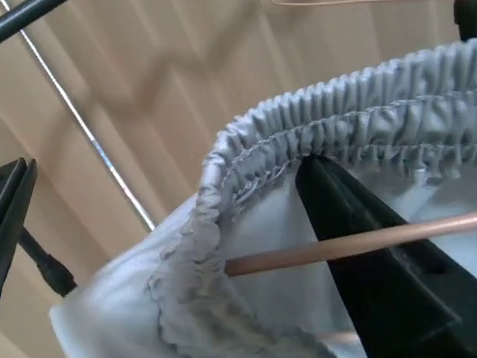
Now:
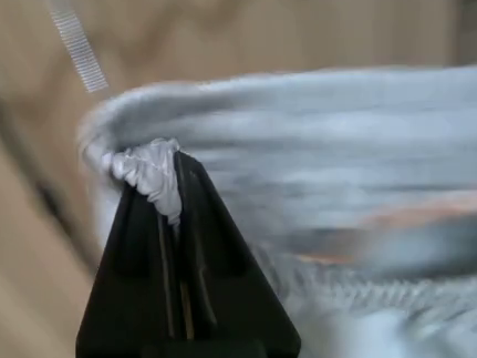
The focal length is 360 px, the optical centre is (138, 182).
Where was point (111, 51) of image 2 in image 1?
[106, 113]
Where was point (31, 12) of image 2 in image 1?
[25, 88]
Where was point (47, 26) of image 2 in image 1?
[41, 98]
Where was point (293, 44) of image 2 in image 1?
[290, 82]
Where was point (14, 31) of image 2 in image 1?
[11, 107]
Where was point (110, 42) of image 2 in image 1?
[104, 105]
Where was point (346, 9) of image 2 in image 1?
[339, 42]
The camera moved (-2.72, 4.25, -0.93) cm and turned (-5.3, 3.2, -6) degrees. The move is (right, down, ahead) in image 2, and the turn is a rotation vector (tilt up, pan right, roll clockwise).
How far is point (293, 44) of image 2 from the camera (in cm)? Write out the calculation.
Same point in image 1: (290, 82)
Lens distortion: small
Corrected for the turn = (290, 82) rotated by (5.3, -3.2, 6) degrees = (282, 64)
Disparity in y = 64 - 44 = 20 px
Pixels from centre = 64 - 182 = -118 px
Depth = (focal length * move down - pixels from centre * move ahead) / disparity = (360 * 4.25 - (-118) * (-0.93)) / 20 = (1530 - 109.74) / 20 = 1420.26 / 20 = 71.0 cm
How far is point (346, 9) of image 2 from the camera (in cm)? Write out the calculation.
Same point in image 1: (339, 42)
Lens distortion: small
Corrected for the turn = (339, 42) rotated by (5.3, -3.2, 6) degrees = (336, 29)
Disparity in y = 29 - 9 = 20 px
Pixels from centre = 29 - 182 = -153 px
Depth = (focal length * move down - pixels from centre * move ahead) / disparity = (360 * 4.25 - (-153) * (-0.93)) / 20 = (1530 - 142.29) / 20 = 1387.71 / 20 = 69.4 cm
